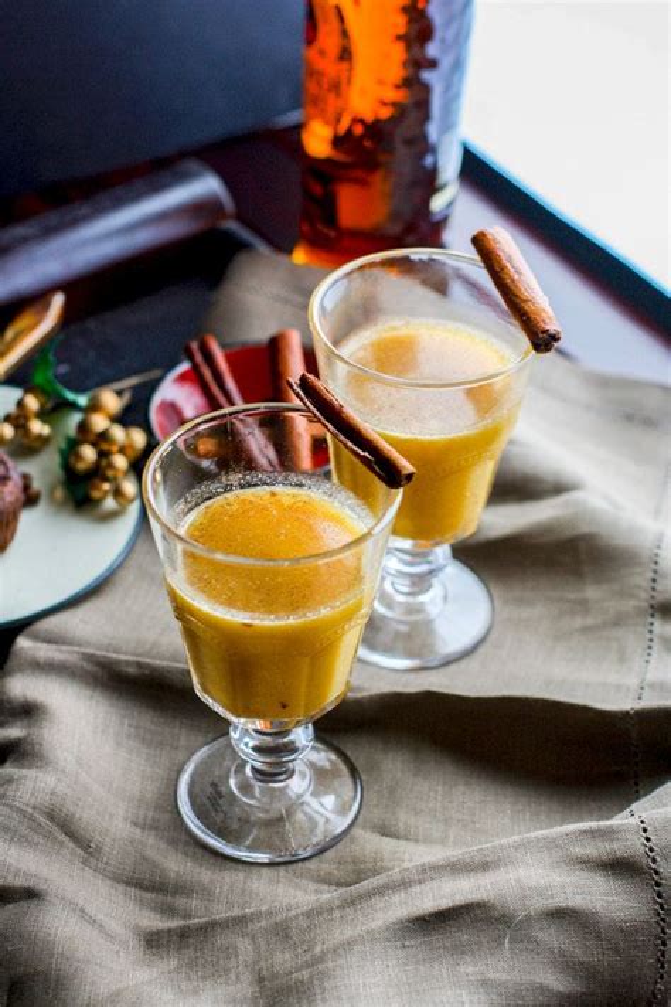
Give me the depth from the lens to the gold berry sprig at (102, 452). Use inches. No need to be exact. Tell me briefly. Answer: The gold berry sprig at (102, 452) sits about 31 in away.
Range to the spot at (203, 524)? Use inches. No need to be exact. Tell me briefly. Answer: 26 in or so.
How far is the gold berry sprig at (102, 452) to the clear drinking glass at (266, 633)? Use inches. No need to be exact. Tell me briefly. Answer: Looks like 8 in.
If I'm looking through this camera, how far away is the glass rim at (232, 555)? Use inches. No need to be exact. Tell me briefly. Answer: Estimated at 23 in.
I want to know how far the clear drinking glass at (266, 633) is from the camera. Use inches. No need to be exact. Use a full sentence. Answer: The camera is 24 in from the clear drinking glass at (266, 633).
